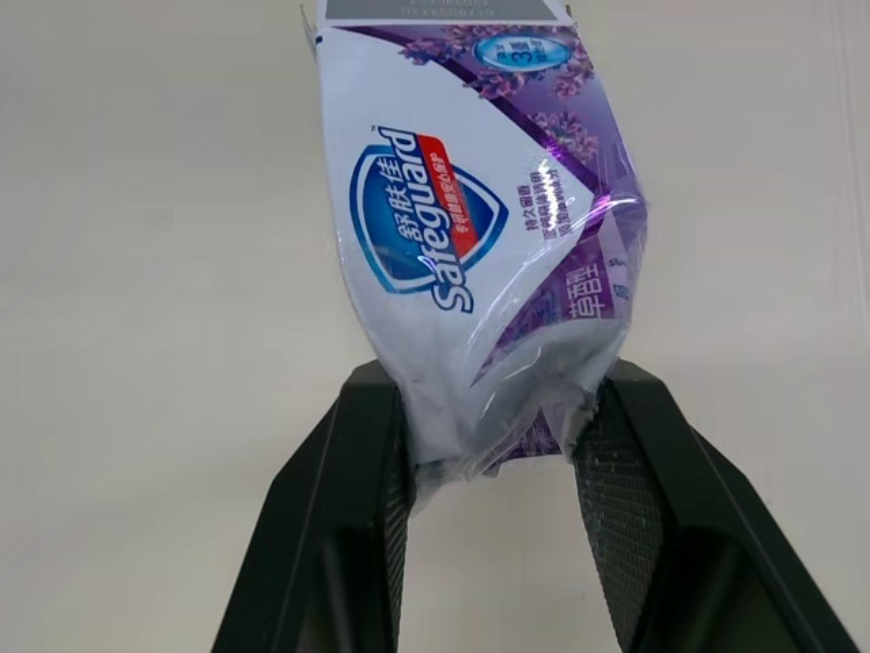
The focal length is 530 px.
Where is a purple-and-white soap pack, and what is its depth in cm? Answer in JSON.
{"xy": [491, 207], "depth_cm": 8.7}
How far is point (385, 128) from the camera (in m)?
0.092
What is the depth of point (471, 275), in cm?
8.2
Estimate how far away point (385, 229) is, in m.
0.084
